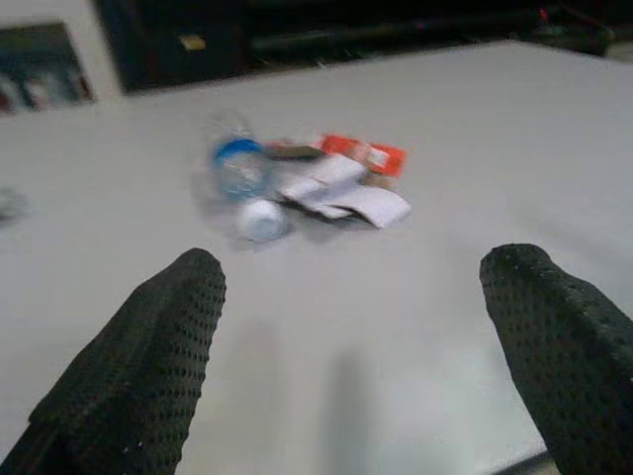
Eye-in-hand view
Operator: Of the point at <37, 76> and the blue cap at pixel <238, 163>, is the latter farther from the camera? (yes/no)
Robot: no
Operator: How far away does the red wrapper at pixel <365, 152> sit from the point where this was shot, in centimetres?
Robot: 41.9 cm
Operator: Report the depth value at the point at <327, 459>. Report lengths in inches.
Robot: 6.9 in
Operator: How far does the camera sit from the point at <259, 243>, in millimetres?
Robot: 312 mm
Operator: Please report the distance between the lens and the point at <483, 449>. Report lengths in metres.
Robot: 0.176 m
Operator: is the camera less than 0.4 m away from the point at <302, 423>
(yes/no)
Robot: yes
